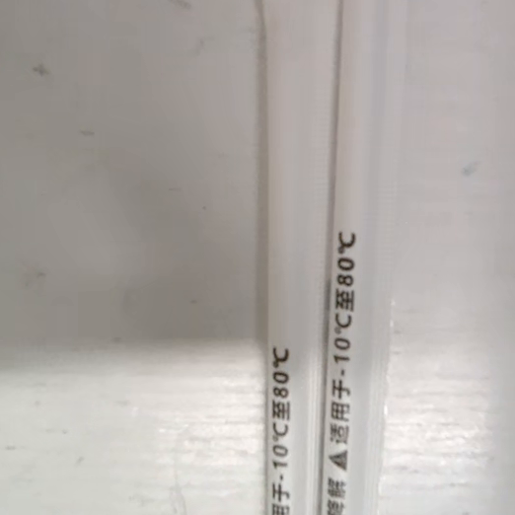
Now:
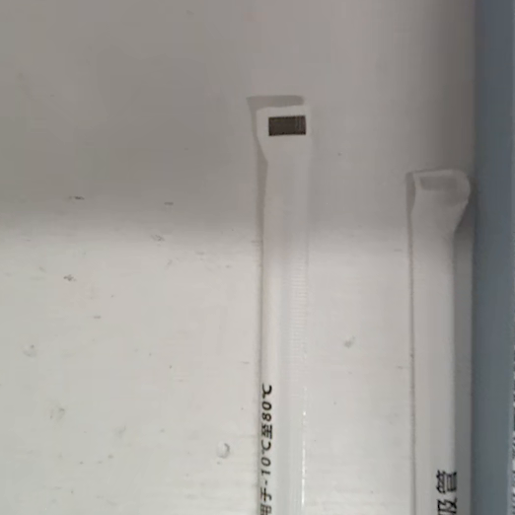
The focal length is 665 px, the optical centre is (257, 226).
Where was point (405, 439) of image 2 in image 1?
out of view
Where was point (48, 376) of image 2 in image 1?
[17, 224]
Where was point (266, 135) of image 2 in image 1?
out of view
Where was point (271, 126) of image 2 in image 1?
out of view
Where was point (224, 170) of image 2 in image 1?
out of view
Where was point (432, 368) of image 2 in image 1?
out of view
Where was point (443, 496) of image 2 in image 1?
out of view
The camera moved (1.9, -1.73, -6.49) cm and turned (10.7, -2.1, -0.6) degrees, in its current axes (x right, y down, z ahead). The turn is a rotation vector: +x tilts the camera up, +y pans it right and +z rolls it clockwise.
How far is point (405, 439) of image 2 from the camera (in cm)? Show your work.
Same point in image 1: out of view, so can't triangulate
Depth ≈ 19.3 cm
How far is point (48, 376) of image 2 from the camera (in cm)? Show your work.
Same point in image 1: (17, 224)
Lens distortion: small, but non-square pixels can throw off triangulation
Depth ≈ 18.5 cm
